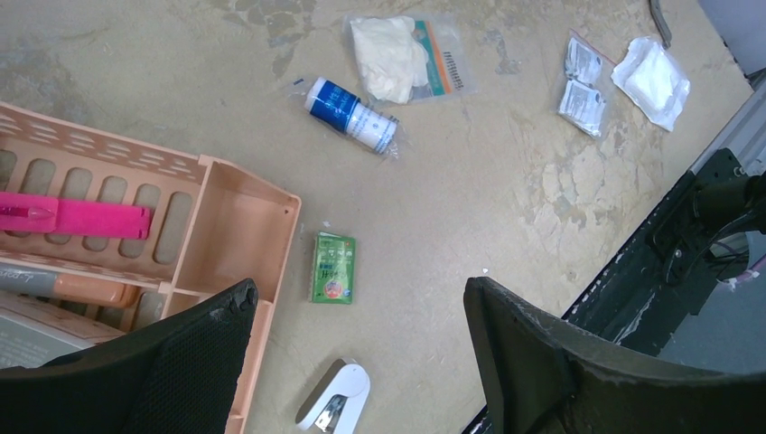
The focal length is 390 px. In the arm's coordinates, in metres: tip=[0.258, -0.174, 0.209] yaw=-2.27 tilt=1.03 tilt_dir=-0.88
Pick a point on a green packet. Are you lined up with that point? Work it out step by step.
Green packet: pixel (333, 267)
Where the gripper would land, going straight down: (315, 288)
Offset right in the image ≈ 0.015 m
Offset up in the image ≈ 0.018 m
Image right, in the arm's axes = (cos(yaw), sin(yaw)) = (cos(-2.27), sin(-2.27)) = (-0.644, -0.765)
Image up, in the arm's axes = (-sin(yaw), cos(yaw)) = (0.765, -0.644)
Move = offset right × image right + offset up × image up = 0.015 × (-0.644, -0.765) + 0.018 × (0.765, -0.644) = (0.004, -0.023) m
New position = tip + move = (0.258, -0.174) + (0.004, -0.023) = (0.262, -0.197) m
Length of the move = √(0.004² + (-0.023)²) = 0.023 m
Lined up (within 0.02 m)? 0.023 ≥ 0.02, so no
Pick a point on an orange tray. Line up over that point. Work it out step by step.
Orange tray: pixel (235, 217)
Where the gripper would land, going straight down: (315, 288)
Offset right in the image ≈ -0.065 m
Offset up in the image ≈ 0.057 m
Image right, in the arm's axes = (cos(yaw), sin(yaw)) = (cos(-2.27), sin(-2.27)) = (-0.644, -0.765)
Image up, in the arm's axes = (-sin(yaw), cos(yaw)) = (0.765, -0.644)
Move = offset right × image right + offset up × image up = -0.065 × (-0.644, -0.765) + 0.057 × (0.765, -0.644) = (0.085, 0.013) m
New position = tip + move = (0.258, -0.174) + (0.085, 0.013) = (0.343, -0.161) m
Length of the move = √(0.085² + 0.013²) = 0.086 m
Lined up before moving (within 0.02 m)? 0.086 ≥ 0.02, so no
